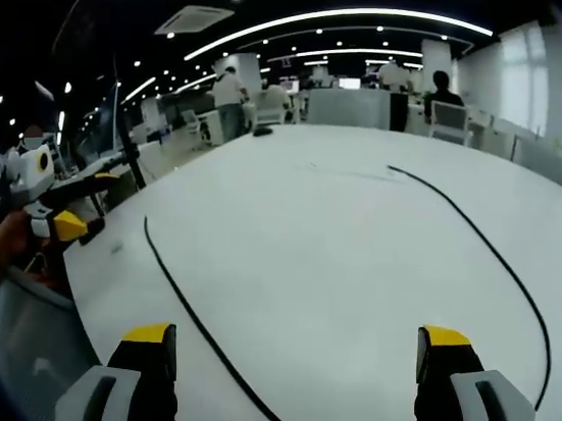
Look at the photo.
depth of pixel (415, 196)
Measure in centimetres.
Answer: approximately 37.7 cm
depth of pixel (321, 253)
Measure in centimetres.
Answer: approximately 28.0 cm
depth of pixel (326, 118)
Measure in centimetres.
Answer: approximately 112.7 cm
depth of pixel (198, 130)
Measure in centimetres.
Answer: approximately 419.8 cm
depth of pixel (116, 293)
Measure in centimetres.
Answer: approximately 24.5 cm
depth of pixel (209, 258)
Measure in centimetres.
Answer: approximately 29.6 cm
